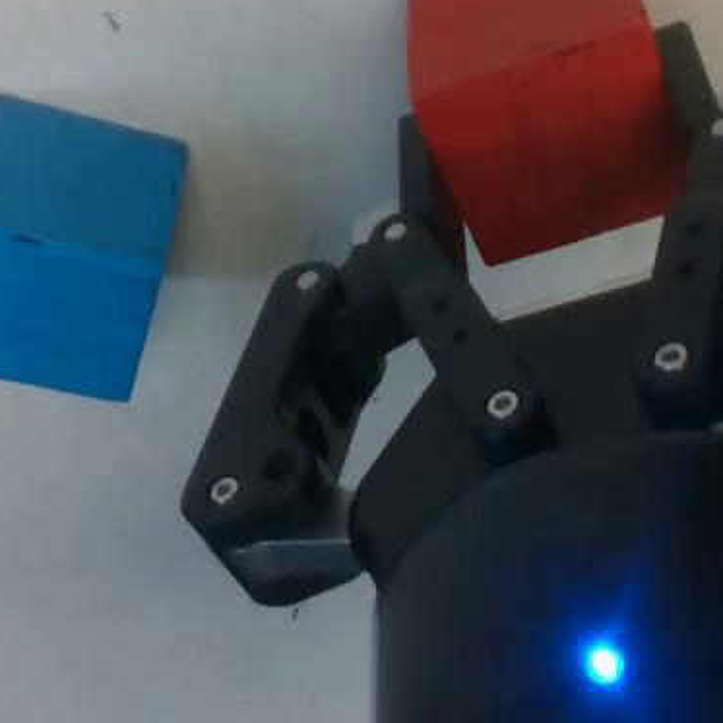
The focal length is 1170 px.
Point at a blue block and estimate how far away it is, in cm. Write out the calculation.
Position in the image: (53, 237)
Endpoints: (16, 380), (82, 117)
Apparent size = √((82 - 16)² + (380 - 117)²) = 271 px
Physical size ≈ 6.6 cm
Depth = focal length · physical size / apparent size = 1170 · 6.6 / 271 = 28.5 cm
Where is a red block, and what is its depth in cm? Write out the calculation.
Position in the image: (535, 72)
Endpoints: (422, 127), (655, 52)
Apparent size = √((655 - 422)² + (127 - 52)²) = 245 px
Physical size ≈ 4.6 cm
Depth = focal length · physical size / apparent size = 1170 · 4.6 / 245 = 22.0 cm
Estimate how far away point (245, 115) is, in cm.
29.4
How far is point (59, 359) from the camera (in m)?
0.283
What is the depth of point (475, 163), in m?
0.234
